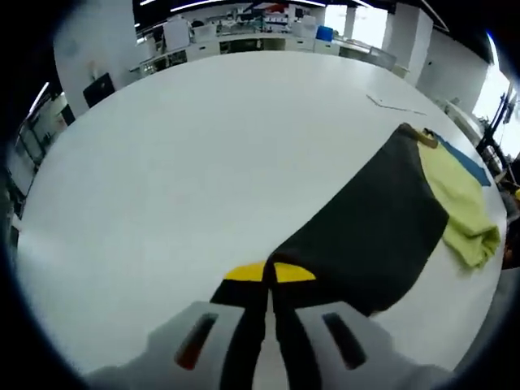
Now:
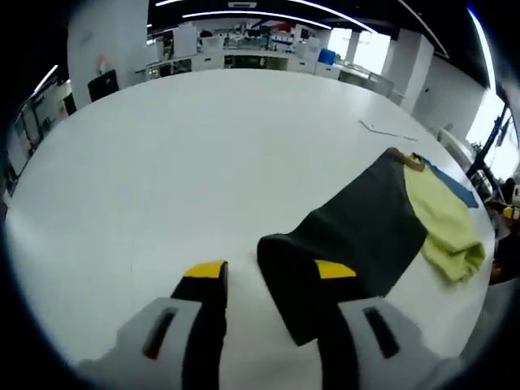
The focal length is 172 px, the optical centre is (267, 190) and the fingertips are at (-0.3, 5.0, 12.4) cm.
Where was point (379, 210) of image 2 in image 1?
[398, 193]
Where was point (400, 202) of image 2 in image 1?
[418, 183]
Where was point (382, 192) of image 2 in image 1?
[398, 172]
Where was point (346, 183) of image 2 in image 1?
[361, 165]
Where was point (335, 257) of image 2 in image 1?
[354, 250]
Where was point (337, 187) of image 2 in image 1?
[353, 170]
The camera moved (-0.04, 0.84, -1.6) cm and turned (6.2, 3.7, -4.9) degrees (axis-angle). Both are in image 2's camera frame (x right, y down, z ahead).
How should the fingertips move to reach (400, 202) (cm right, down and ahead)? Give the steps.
Same point in image 1: (418, 183)
Lens distortion: too large to triangulate
Depth by eye ≈ 20.1 cm
Right of the camera ≈ 20.1 cm
Down from the camera ≈ 1.8 cm
From the fingertips = (right, down, depth) - fingertips = (20.1, 1.8, 20.1) - (-0.3, 5.0, 12.4) = (20.4, -3.2, 7.7) cm
Between the fingers? no
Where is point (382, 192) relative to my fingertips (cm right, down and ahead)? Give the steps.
Same point in image 1: (398, 172)
Lens distortion: too large to triangulate
Depth by eye ≈ 21.0 cm
Right of the camera ≈ 16.7 cm
Down from the camera ≈ 0.2 cm
From the fingertips = (right, down, depth) - fingertips = (16.7, 0.2, 21.0) - (-0.3, 5.0, 12.4) = (17.0, -4.8, 8.6) cm
Between the fingers? no
